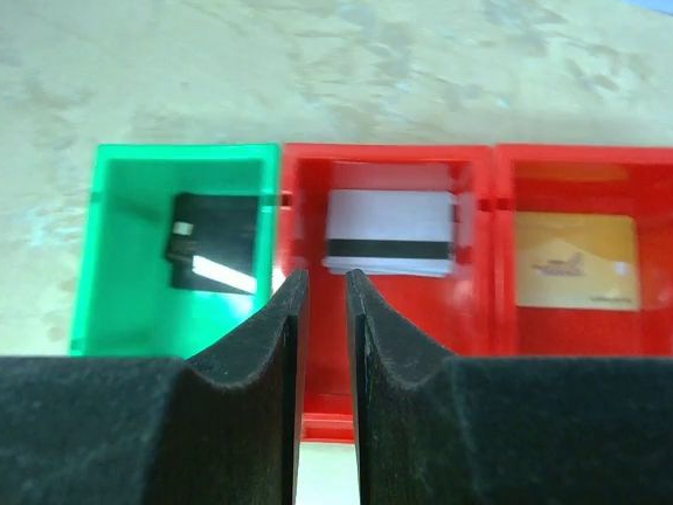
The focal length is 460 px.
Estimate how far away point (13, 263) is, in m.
0.370
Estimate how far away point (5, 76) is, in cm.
40.3
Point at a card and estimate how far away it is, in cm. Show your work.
Pixel: (575, 260)
Edge pixels: (577, 214), (577, 308)
Apparent size = 308 − 214 = 94 px
Real size ≈ 6.3 cm
Distance = focal length × real size ÷ apparent size = 460 × 6.3 ÷ 94 = 30.8 cm
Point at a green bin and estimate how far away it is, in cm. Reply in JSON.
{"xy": [131, 312], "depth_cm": 30.6}
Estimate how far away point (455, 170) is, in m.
0.274
